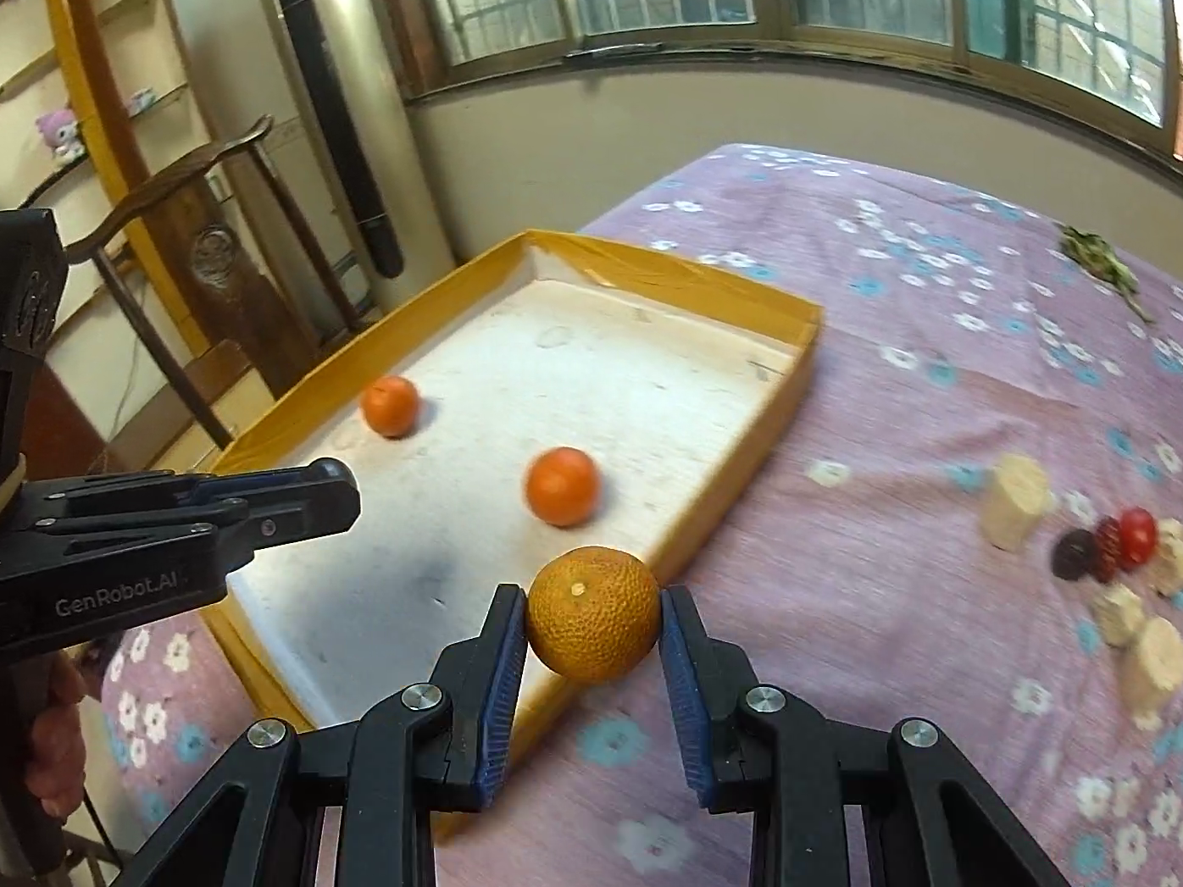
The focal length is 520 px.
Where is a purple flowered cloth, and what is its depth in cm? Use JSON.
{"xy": [969, 344], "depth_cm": 27.1}
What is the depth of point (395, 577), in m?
0.228
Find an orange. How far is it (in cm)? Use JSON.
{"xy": [591, 623], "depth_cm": 10.6}
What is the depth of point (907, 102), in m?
0.790
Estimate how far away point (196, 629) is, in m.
0.222
